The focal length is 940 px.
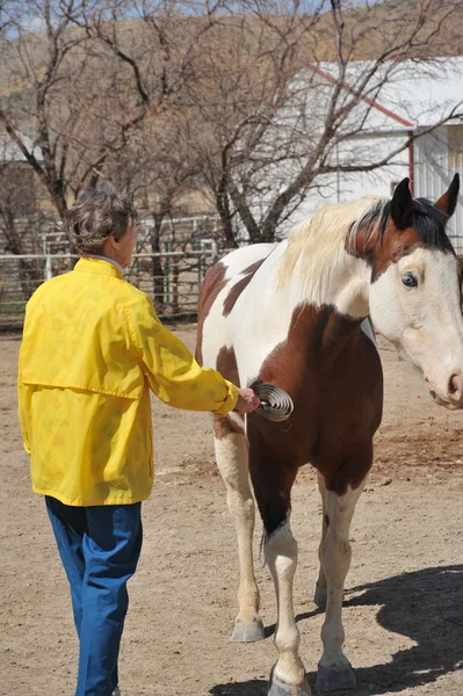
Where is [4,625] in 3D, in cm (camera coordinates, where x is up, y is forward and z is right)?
(-123, 416, -101)

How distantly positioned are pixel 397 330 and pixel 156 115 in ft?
43.0

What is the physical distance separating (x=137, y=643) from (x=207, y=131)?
41.2 feet

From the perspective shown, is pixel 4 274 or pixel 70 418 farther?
pixel 4 274

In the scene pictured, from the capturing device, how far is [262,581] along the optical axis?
4836 mm

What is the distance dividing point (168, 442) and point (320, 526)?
98.9 inches

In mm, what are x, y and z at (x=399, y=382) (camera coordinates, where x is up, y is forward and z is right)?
(-360, 9844, 1768)

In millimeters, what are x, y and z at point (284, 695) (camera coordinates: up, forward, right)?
(-1246, 3359, 191)

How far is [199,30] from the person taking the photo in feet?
49.6

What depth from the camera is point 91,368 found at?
277cm

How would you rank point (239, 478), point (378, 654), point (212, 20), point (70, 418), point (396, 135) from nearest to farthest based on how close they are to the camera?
point (70, 418)
point (378, 654)
point (239, 478)
point (212, 20)
point (396, 135)

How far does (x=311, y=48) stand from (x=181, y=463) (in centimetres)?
1040

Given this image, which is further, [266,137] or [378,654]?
[266,137]

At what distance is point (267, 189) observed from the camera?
16031 mm

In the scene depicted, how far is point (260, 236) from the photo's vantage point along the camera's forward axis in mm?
16203

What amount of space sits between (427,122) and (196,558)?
60.3ft

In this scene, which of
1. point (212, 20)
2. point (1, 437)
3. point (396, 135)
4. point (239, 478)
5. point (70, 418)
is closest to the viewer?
point (70, 418)

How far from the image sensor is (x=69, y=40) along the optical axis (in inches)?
641

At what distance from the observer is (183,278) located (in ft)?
55.9

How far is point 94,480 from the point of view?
2.81 metres

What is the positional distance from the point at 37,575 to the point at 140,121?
478 inches

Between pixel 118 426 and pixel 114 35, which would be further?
pixel 114 35

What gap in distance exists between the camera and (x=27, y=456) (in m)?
7.43
